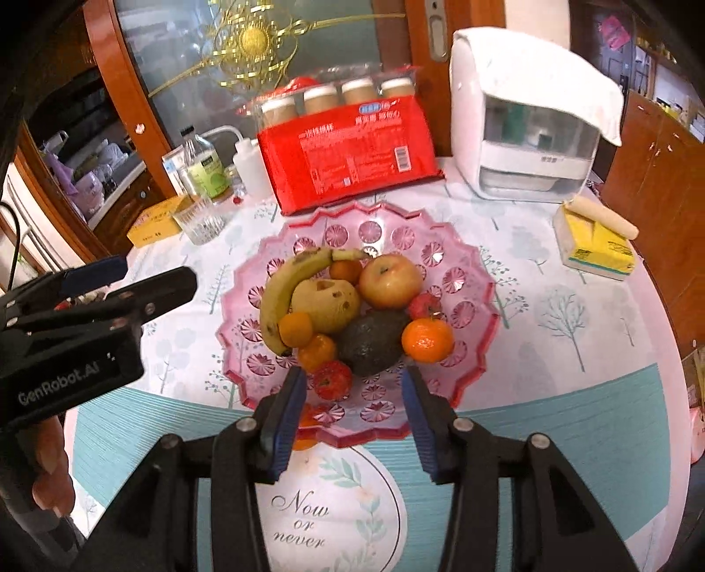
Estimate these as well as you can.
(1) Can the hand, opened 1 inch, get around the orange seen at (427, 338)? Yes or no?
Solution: no
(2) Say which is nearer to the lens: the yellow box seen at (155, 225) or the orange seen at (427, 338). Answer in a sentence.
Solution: The orange is closest.
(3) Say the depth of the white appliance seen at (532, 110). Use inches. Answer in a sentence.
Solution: It's roughly 9.8 inches from the lens.
